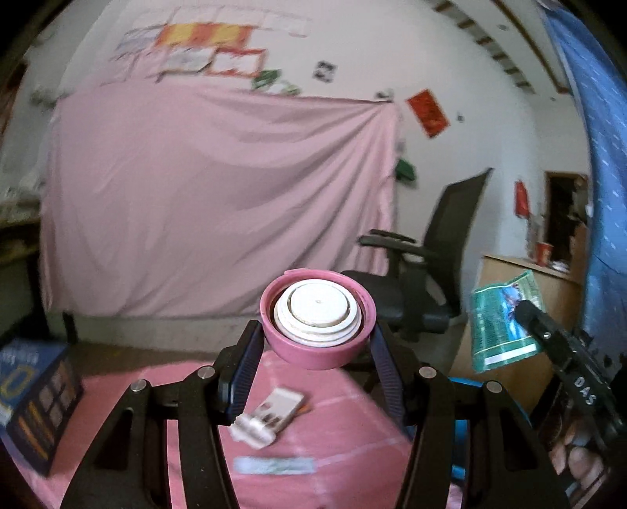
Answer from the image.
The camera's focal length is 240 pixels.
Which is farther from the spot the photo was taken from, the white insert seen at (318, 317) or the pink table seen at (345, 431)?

the pink table

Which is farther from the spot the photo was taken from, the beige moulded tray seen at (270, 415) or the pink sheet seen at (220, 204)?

the pink sheet

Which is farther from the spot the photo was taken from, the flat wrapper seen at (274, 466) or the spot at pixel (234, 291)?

the spot at pixel (234, 291)

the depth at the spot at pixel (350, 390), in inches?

12 inches

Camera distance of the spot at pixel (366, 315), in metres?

0.11 metres

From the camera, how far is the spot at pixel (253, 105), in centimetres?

91 centimetres

